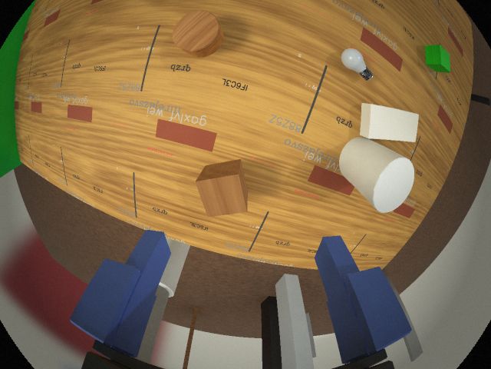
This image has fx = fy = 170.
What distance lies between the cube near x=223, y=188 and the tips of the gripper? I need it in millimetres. Around 78 mm
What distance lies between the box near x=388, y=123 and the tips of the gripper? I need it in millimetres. Around 218 mm
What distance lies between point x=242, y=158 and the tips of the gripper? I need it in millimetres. Around 121 mm
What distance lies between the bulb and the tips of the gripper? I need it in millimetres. Around 208 mm
